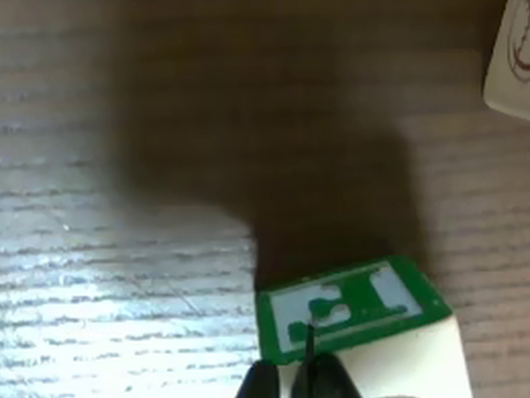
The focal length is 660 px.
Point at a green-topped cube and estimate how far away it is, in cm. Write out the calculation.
Position in the image: (365, 301)
Opposite edges: (259, 331), (428, 285)
Size in pixels = √((428 - 259)² + (331 - 285)²) = 175 px
Actual size ≈ 2.9 cm
Depth = focal length · actual size / size in pixels = 660 · 2.9 / 175 = 10.9 cm
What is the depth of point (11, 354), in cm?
12.2
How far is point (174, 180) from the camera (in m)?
0.12
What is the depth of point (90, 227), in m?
0.12
